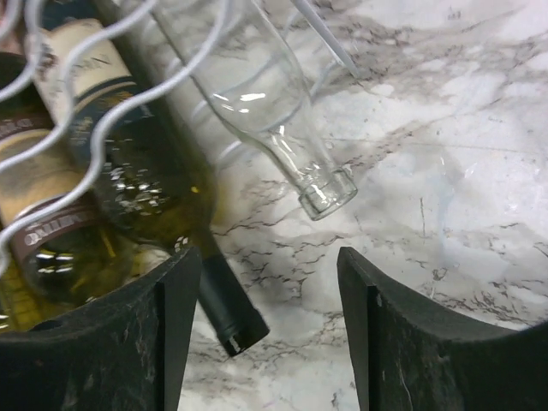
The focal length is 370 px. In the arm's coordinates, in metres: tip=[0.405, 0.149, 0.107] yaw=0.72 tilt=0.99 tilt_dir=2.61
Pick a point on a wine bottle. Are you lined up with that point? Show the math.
Wine bottle: pixel (5, 310)
Spot straight below the gripper: (341, 243)
Offset right in the picture ≈ -0.240 m
Offset up in the picture ≈ -0.051 m
Picture right, in the arm's axes = (cos(yaw), sin(yaw)) = (cos(0.72), sin(0.72)) = (0.752, 0.659)
Picture up, in the arm's axes = (-sin(yaw), cos(yaw)) = (-0.659, 0.752)
Move = offset right × picture right + offset up × picture up = -0.240 × (0.752, 0.659) + (-0.051) × (-0.659, 0.752) = (-0.147, -0.197) m
New position = tip + move = (0.405, 0.149) + (-0.147, -0.197) = (0.258, -0.048) m
Distance to move = √((-0.147)² + (-0.197)²) = 0.246 m
Lined up (within 0.02 m)? 0.246 ≥ 0.02, so no
